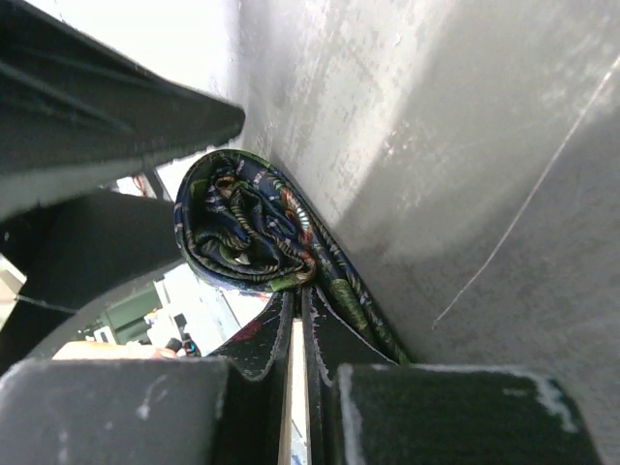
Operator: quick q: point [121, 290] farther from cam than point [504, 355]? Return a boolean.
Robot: True
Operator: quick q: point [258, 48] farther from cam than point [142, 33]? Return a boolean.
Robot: False
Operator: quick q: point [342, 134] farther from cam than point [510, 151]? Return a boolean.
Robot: True
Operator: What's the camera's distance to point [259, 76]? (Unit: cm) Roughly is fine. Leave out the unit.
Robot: 12
